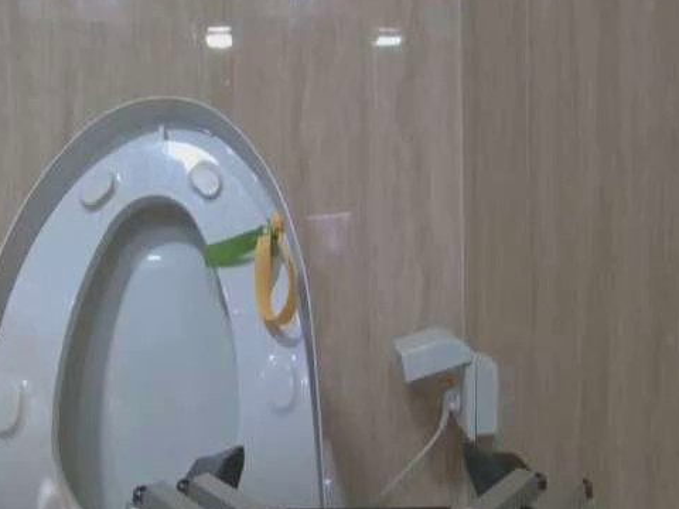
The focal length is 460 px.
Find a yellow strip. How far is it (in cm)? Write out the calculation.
Position in the image: (272, 235)
Edge pixels: (256, 270), (294, 270)
Span in the image = 294 - 256 = 38 px
Physical span ≈ 4.4 cm
Distance from the camera = focal length × physical span / span in the image = 460 × 4.4 / 38 = 53.3 cm
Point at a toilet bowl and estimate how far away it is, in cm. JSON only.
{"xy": [128, 358], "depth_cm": 56.5}
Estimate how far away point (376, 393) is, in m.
0.871
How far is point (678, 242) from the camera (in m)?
0.361
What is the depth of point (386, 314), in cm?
86.6
